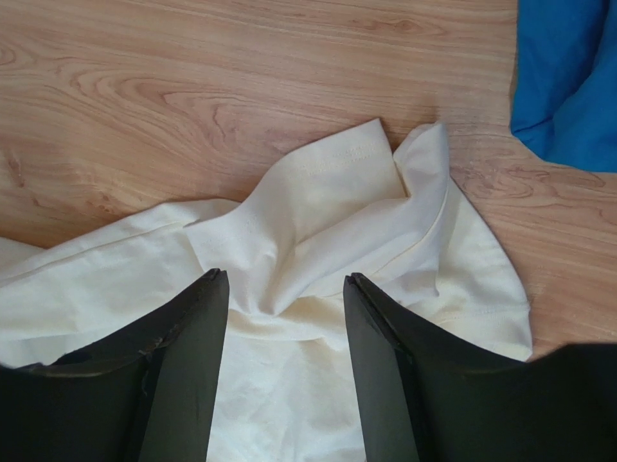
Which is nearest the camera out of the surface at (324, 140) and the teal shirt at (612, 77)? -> the teal shirt at (612, 77)
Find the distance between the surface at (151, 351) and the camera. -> 7.7 centimetres
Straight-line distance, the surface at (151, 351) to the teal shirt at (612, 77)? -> 22.2 centimetres
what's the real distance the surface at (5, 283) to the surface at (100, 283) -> 7.2 centimetres
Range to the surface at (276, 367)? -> 38.5 centimetres
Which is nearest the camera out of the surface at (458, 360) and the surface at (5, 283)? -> the surface at (458, 360)
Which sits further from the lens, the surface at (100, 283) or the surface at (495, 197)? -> the surface at (100, 283)
